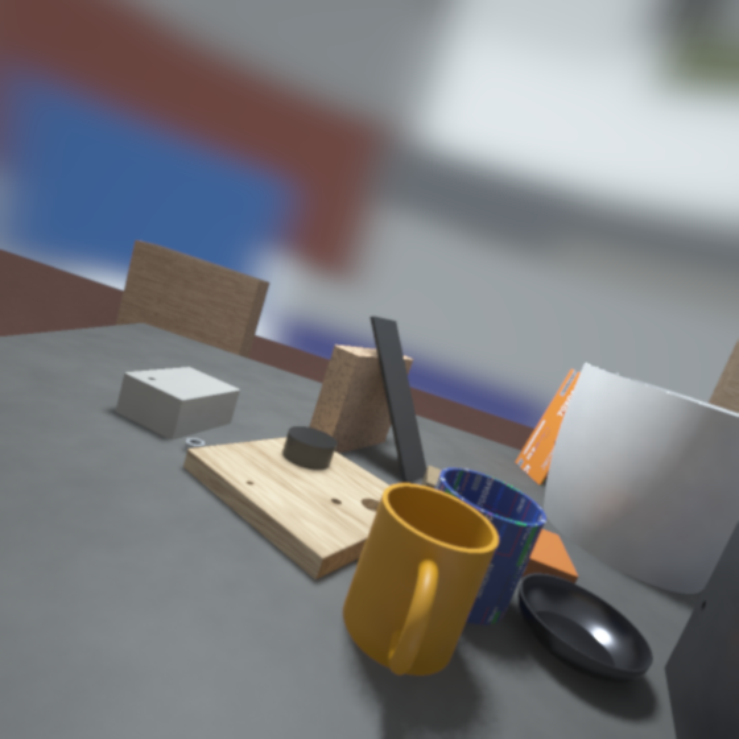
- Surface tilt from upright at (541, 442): 10 degrees
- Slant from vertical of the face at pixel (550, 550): 90 degrees
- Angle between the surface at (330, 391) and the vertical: 0 degrees
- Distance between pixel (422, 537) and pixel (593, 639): 20 cm
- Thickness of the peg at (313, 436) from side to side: 5 cm
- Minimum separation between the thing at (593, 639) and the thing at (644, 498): 13 cm
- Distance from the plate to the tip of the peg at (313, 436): 2 cm
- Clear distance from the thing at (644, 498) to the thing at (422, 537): 24 cm
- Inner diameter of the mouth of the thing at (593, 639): 9 cm
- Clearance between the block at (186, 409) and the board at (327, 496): 5 cm
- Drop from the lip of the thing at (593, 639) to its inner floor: 2 cm
